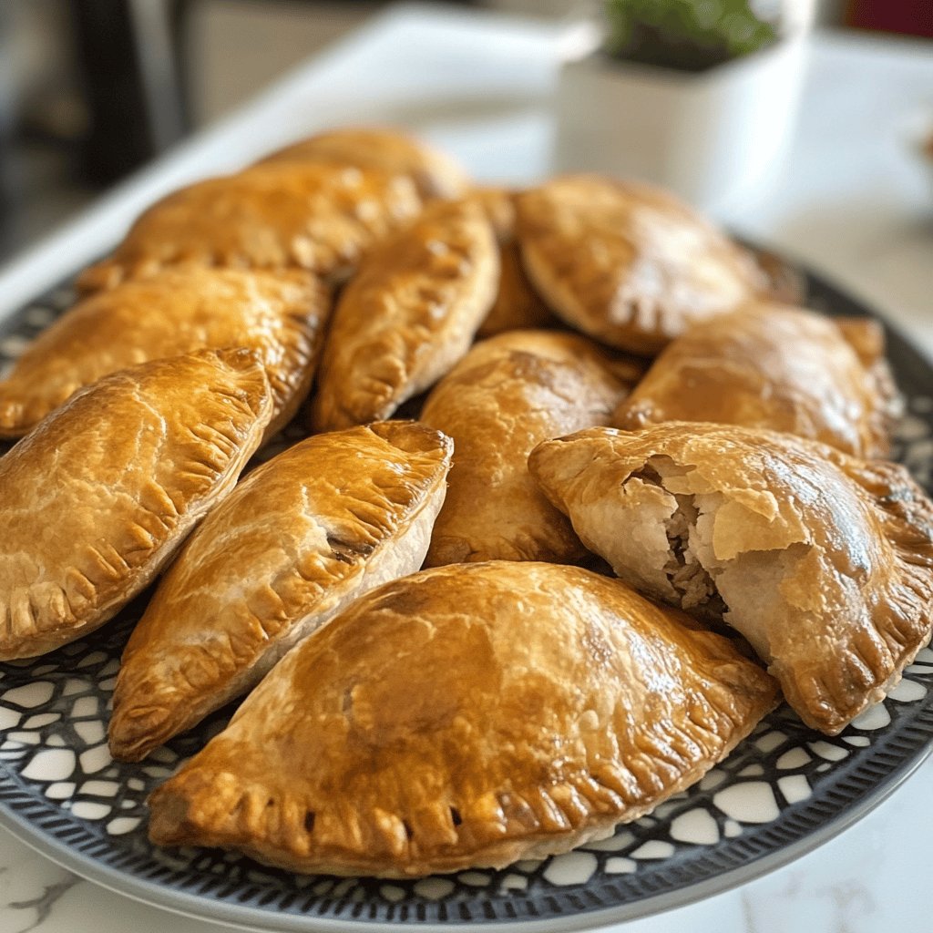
1. Need depth of the white planter pot @ x=681, y=122 from the camera.
1) 128.2 centimetres
2) 49.3 centimetres
3) 79.5 centimetres
3) 79.5 centimetres
2. Need depth of pixel x=628, y=278 from the camera.
1) 91.6 centimetres
2) 60.9 centimetres
2) 60.9 centimetres
3. Need depth of pixel x=223, y=431 from the camera.
1) 7.5 centimetres
2) 27.4 centimetres
3) 14.4 centimetres
4) 52.1 centimetres
4) 52.1 centimetres
4. Need depth of pixel x=560, y=157 from the camera.
1) 144.9 centimetres
2) 84.1 centimetres
3) 48.8 centimetres
4) 28.3 centimetres
2) 84.1 centimetres
